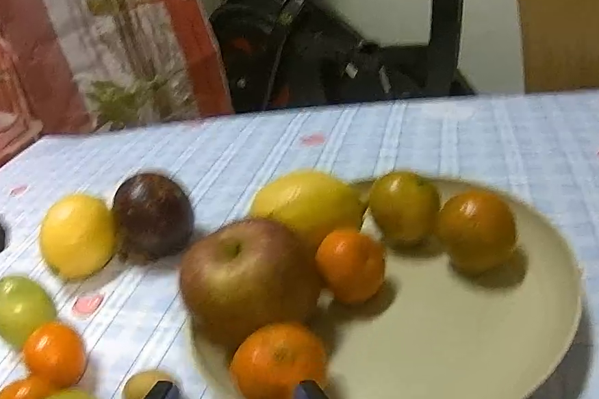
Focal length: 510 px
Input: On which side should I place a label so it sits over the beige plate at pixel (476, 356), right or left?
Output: right
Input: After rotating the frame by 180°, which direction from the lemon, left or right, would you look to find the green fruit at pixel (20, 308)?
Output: right
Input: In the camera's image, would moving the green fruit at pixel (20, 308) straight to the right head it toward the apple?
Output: yes
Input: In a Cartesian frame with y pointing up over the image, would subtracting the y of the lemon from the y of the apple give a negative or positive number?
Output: negative
